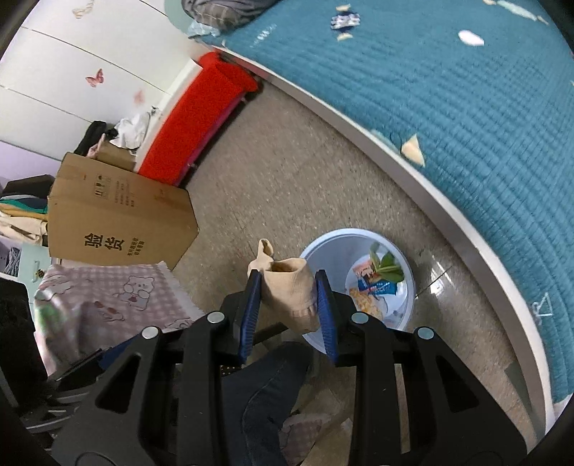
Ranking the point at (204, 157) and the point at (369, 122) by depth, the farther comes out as the point at (204, 157).
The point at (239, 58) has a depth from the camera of 584 millimeters.
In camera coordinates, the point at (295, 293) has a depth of 108 millimeters.
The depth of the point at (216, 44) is 687 millimeters.
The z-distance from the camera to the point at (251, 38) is 471 millimeters.
